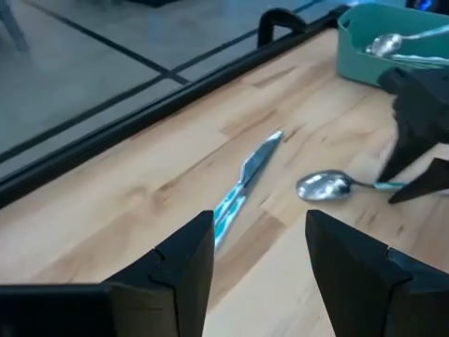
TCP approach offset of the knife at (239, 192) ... 19.5 cm
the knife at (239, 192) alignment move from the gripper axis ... 0.4 cm to the left and 7.4 cm down
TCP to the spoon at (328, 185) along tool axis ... 20.0 cm
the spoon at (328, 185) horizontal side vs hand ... Right
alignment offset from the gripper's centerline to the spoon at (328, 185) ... 9.0 cm to the right and 6.8 cm down
